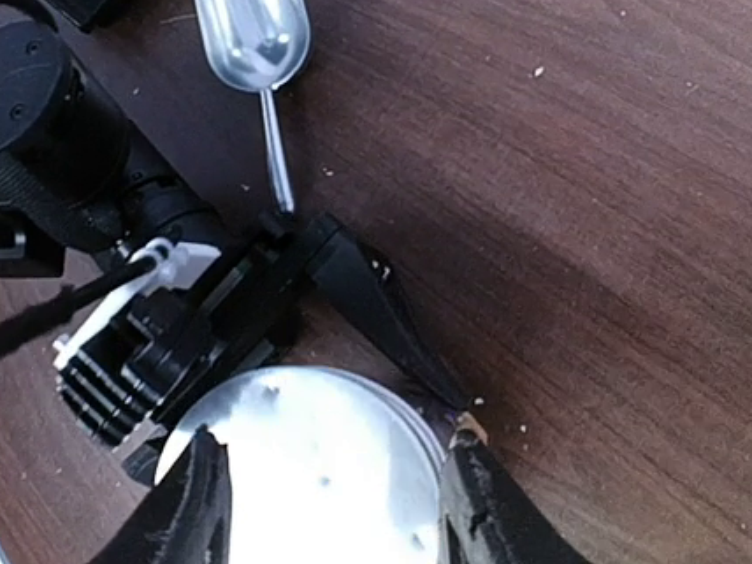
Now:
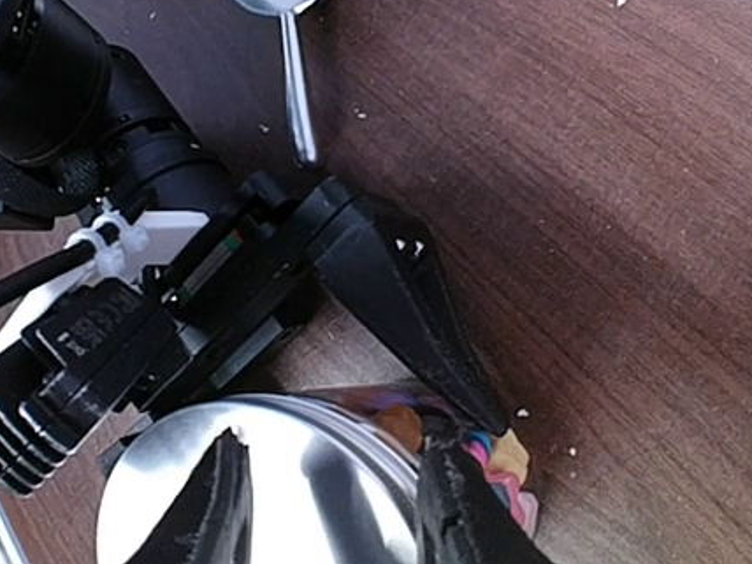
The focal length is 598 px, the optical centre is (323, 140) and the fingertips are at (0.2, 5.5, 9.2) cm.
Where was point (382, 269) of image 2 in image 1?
[365, 279]
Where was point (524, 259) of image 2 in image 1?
[469, 278]
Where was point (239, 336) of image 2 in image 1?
[248, 345]
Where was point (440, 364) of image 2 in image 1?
[412, 353]
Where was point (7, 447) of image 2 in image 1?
[107, 404]
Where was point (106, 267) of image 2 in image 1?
[163, 277]
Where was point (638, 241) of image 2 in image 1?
[560, 257]
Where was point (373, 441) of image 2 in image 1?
[388, 394]
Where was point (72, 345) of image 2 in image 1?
[153, 325]
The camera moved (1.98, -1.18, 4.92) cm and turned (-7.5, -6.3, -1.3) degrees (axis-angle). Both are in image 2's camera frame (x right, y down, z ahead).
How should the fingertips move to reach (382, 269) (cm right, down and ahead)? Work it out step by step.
Same point in image 1: (365, 279)
Lens distortion: small
Corrected for the turn = (365, 279) rotated by (7.5, 6.3, 1.3) degrees = (428, 201)
Disparity in y = 201 - 269 = -68 px
Pixels from centre = 201 - 140 = 61 px
Depth = (focal length · move down - pixels from centre · move ahead) / disparity = (598 · (-1.18) - 61 · 4.92) / (-68) = (-705.64 - 300.12) / (-68) = -1005.76 / (-68) = 14.8 cm
Right of the camera = (x - centre x) · depth / focal length = (382 - 323) · 14.8 / 598 = 1.5 cm
Down from the camera = (y - centre y) · depth / focal length = (269 - 140) · 14.8 / 598 = 3.2 cm
Offset = (right, down, depth) - fingertips = (1.5, 3.2, 14.8) - (0.2, 5.5, 9.2) = (1.3, -2.3, 5.6) cm
Between the fingers? no
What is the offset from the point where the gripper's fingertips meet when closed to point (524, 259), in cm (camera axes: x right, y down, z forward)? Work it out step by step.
Same point in image 1: (469, 278)
Lens distortion: small
Corrected for the turn = (469, 278) rotated by (7.5, 6.3, 1.3) degrees = (535, 205)
Disparity in y = 205 - 259 = -54 px
Pixels from centre = 205 - 140 = 65 px
Depth = (focal length · move down - pixels from centre · move ahead) / disparity = (598 · (-1.18) - 65 · 4.92) / (-54) = (-705.64 - 319.8) / (-54) = -1025.44 / (-54) = 19.0 cm
Right of the camera ≈ 6.8 cm
Down from the camera ≈ 4.0 cm
Offset = (right, down, depth) - fingertips = (6.8, 4.0, 19.0) - (0.2, 5.5, 9.2) = (6.6, -1.5, 9.8) cm
Between the fingers? no
